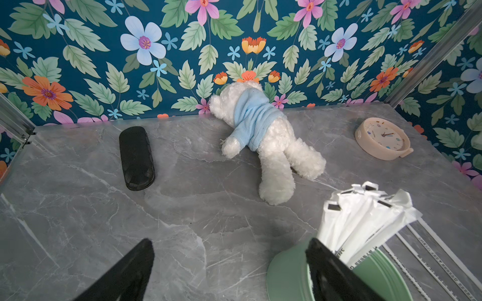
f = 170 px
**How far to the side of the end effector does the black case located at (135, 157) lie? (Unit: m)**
About 0.211m left, I think.

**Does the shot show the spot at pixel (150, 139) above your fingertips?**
Yes.

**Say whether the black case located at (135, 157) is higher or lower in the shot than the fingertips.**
In the shot, the black case located at (135, 157) appears higher than the fingertips.

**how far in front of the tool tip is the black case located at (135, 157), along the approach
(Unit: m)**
Something like 0.260m.

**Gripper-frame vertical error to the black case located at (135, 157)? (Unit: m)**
It's 0.089m down in the gripper's frame.

